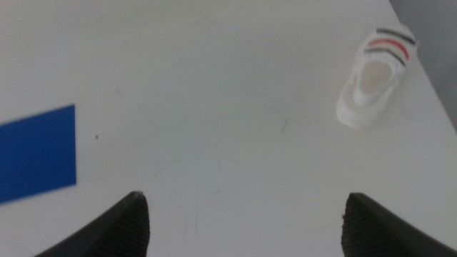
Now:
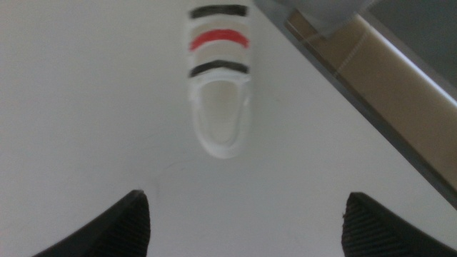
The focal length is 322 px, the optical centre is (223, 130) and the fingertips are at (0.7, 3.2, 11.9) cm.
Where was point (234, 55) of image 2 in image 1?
[399, 54]
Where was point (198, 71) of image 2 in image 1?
[372, 51]
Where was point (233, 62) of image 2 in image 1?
[397, 56]
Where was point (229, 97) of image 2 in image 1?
[380, 82]
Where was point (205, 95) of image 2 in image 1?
[366, 70]
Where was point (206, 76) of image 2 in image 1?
[376, 55]
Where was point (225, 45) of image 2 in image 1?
[395, 47]
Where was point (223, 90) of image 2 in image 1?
[380, 74]
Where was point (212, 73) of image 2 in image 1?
[381, 53]
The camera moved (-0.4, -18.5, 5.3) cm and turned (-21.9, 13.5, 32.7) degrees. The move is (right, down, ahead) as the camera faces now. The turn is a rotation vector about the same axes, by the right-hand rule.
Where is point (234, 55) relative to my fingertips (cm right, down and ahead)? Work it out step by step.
Same point in image 1: (399, 54)
Lens distortion: small
Corrected for the turn = (399, 54) rotated by (21.9, -13.5, -32.7) degrees = (228, -159)
Shift in y = -159 - 55 = -214 px
Pixels from centre = -159 - 130 = -289 px
Depth = (focal length × move down - pixels from centre × move ahead) / shift = (322 × (-18.5) - (-289) × 5.3) / (-214) = (-5957 - (-1531.7)) / (-214) = -4425.3 / (-214) = 20.7 cm
Right of the camera = (x - centre x) × depth / focal length = (234 - 223) × 20.7 / 322 = 0.7 cm
Down from the camera = (y - centre y) × depth / focal length = (55 - 130) × 20.7 / 322 = -4.8 cm
Offset = (right, down, depth) - fingertips = (0.7, -4.8, 20.7) - (0.7, 3.2, 11.9) = (0.0, -8.0, 8.8) cm
Would the fingertips close on that exact spot? no
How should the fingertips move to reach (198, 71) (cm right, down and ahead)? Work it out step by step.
Same point in image 1: (372, 51)
Lens distortion: small
Corrected for the turn = (372, 51) rotated by (21.9, -13.5, -32.7) degrees = (201, -148)
Shift in y = -148 - 71 = -219 px
Pixels from centre = -148 - 130 = -278 px
Depth = (focal length × move down - pixels from centre × move ahead) / shift = (322 × (-18.5) - (-278) × 5.3) / (-219) = (-5957 - (-1473.4)) / (-219) = -4483.6 / (-219) = 20.5 cm
Right of the camera = (x - centre x) × depth / focal length = (198 - 223) × 20.5 / 322 = -1.6 cm
Down from the camera = (y - centre y) × depth / focal length = (71 - 130) × 20.5 / 322 = -3.8 cm
Offset = (right, down, depth) - fingertips = (-1.6, -3.8, 20.5) - (0.7, 3.2, 11.9) = (-2.3, -7.0, 8.6) cm
Would the fingertips close on that exact spot? no
